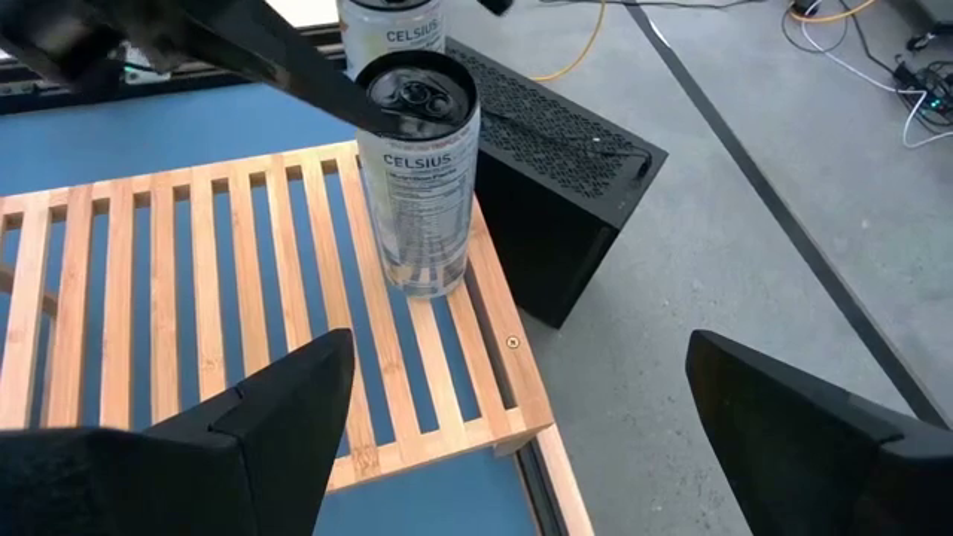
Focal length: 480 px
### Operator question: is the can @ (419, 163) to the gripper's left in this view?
Yes.

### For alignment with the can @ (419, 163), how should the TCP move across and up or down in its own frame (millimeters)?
left: 37 / up: 27

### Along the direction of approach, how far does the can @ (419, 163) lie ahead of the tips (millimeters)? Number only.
110

